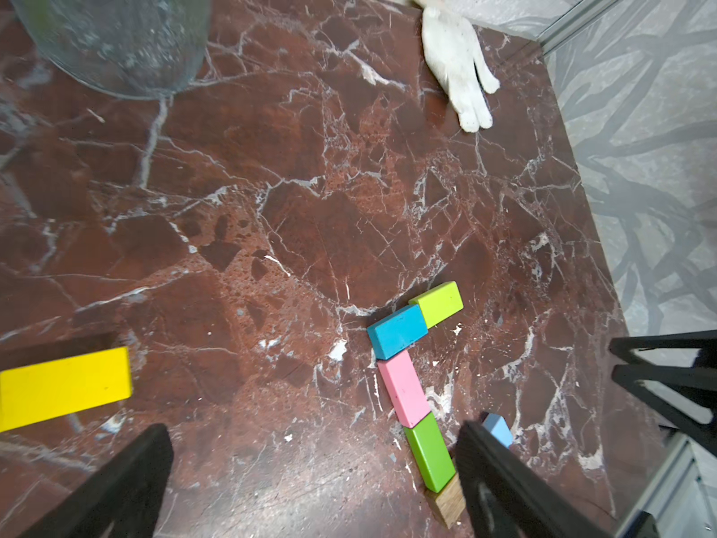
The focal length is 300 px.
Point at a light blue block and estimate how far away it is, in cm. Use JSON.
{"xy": [400, 329], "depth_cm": 29.0}
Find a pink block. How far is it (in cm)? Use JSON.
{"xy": [397, 368], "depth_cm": 28.1}
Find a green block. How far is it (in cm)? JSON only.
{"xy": [424, 436], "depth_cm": 28.2}
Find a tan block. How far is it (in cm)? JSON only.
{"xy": [448, 501], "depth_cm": 28.1}
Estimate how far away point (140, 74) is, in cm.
22.0
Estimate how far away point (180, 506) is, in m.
0.203
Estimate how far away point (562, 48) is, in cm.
59.8
